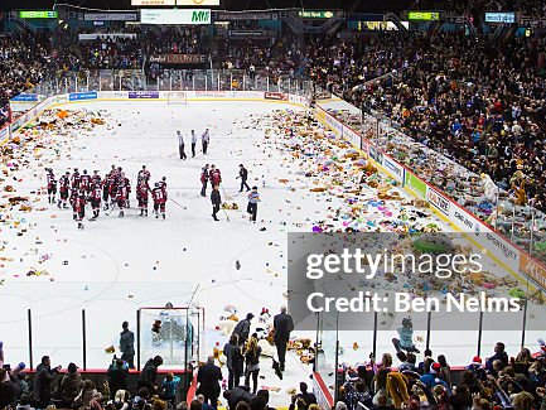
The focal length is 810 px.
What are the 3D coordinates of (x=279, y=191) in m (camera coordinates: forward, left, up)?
(24.22, -0.15, 0.42)

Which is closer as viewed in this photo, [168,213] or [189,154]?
[168,213]

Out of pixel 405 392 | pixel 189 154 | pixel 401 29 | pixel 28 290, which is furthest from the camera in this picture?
pixel 401 29

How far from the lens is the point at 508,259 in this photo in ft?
53.5

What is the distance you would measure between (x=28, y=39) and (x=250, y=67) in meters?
14.7

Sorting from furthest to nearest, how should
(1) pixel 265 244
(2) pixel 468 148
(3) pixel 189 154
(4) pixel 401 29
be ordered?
1. (4) pixel 401 29
2. (3) pixel 189 154
3. (2) pixel 468 148
4. (1) pixel 265 244

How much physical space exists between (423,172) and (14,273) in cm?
1169

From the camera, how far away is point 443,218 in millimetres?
20935

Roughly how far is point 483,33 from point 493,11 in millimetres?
1777

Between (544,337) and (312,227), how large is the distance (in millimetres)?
7539

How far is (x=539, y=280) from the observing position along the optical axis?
15.0 metres

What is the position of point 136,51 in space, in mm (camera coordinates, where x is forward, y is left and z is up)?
(53999, 9263, 10480)

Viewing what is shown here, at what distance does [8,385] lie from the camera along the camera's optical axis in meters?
9.00

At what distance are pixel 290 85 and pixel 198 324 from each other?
104 feet

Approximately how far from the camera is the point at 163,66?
5042cm

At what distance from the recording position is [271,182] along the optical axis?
2532 cm

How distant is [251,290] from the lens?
16.0 m

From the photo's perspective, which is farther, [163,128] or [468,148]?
[163,128]

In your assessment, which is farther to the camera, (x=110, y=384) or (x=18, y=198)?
(x=18, y=198)

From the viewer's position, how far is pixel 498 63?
1357 inches

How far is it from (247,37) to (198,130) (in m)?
24.7

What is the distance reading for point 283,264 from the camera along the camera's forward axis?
57.8ft

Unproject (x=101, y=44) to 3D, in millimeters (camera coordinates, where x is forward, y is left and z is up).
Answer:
(54970, 11942, 11170)
